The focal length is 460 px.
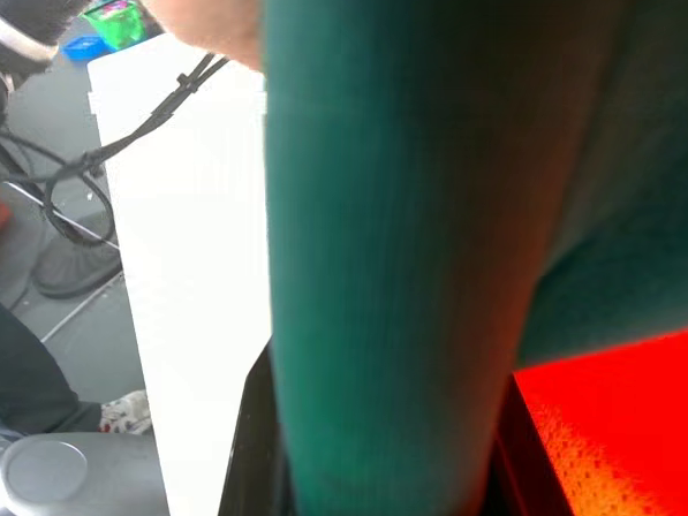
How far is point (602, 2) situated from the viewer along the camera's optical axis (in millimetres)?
46

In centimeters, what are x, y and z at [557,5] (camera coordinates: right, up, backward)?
(2.0, 2.4, -4.3)

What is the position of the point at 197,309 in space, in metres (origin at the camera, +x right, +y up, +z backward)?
(-0.099, -0.035, -0.304)

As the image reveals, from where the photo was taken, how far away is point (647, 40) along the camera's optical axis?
53 millimetres

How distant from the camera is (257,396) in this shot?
0.062 m

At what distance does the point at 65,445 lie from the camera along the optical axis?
346mm

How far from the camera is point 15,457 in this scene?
32.4cm

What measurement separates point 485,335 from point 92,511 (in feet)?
1.281

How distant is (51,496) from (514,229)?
395mm

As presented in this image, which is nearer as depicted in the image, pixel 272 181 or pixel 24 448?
pixel 272 181

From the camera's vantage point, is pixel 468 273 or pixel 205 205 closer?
pixel 468 273

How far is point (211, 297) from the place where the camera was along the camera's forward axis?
310 mm

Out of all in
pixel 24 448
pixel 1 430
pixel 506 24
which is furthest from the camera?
pixel 1 430

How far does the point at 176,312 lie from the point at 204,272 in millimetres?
37

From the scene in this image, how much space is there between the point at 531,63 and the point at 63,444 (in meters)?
0.417

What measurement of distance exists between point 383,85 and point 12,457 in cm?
40.7

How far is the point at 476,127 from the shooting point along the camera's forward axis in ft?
0.149

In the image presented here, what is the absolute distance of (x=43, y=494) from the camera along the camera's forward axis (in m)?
0.319

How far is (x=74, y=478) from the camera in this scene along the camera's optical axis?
334mm

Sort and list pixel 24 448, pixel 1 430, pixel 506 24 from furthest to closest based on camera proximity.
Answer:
1. pixel 1 430
2. pixel 24 448
3. pixel 506 24

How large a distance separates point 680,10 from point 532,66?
0.91 inches

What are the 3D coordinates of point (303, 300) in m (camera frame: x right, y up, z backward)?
(-0.005, -0.005, -0.052)

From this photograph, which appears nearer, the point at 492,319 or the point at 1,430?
the point at 492,319
